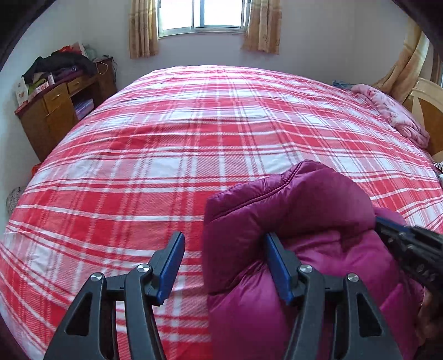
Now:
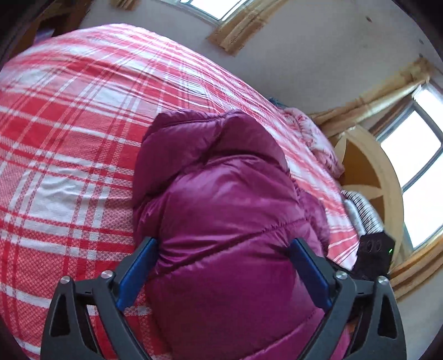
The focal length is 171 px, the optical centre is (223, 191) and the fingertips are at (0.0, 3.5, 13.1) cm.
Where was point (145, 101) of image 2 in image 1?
[203, 156]
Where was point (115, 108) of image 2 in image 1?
[172, 180]
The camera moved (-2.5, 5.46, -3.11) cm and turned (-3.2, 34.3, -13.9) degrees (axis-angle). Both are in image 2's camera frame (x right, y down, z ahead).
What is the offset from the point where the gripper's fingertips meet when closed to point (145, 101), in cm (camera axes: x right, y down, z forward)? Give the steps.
Same point in image 1: (203, 156)
Lens distortion: too large to triangulate
Depth ≈ 21.9 cm
Right of the camera ≈ -12.1 cm
Down from the camera ≈ -14.0 cm
From the fingertips = (right, down, depth) - fingertips = (-12.1, -14.0, 21.9) - (0.0, 3.5, 13.1) = (-12.1, -17.5, 8.8) cm
If I closed now, would that point be between the fingertips? no
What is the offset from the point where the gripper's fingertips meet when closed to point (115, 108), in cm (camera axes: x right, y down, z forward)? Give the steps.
Same point in image 1: (172, 180)
Lens distortion: too large to triangulate
Depth ≈ 17.2 cm
Right of the camera ≈ -14.2 cm
Down from the camera ≈ -10.8 cm
From the fingertips = (right, down, depth) - fingertips = (-14.2, -10.8, 17.2) - (0.0, 3.5, 13.1) = (-14.2, -14.3, 4.1) cm
If I closed now, would that point be between the fingertips? no
